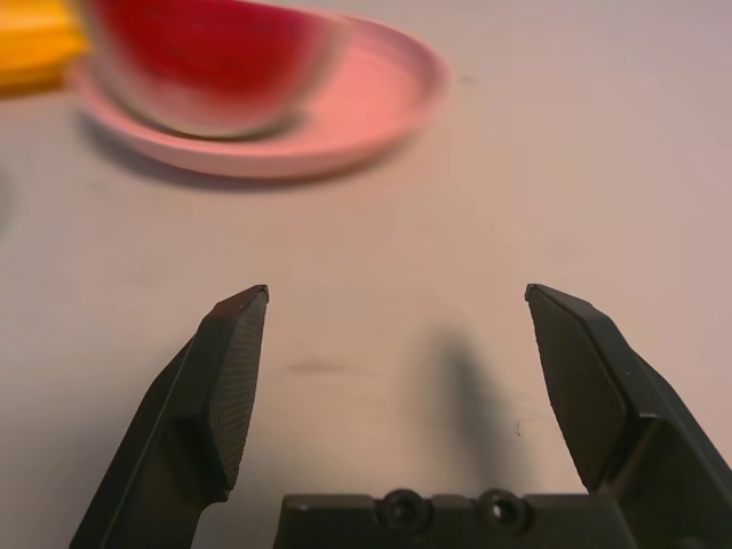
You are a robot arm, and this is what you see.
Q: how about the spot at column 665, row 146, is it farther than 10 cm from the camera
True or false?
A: True.
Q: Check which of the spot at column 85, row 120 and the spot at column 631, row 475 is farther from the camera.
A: The spot at column 85, row 120.
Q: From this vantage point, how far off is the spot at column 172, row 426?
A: 7.7 cm.
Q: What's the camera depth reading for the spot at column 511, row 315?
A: 17.4 cm.
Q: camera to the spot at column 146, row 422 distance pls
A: 7.8 cm.
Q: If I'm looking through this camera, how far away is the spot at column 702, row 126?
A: 27.2 cm.
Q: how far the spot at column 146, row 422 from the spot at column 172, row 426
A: 0.5 cm.
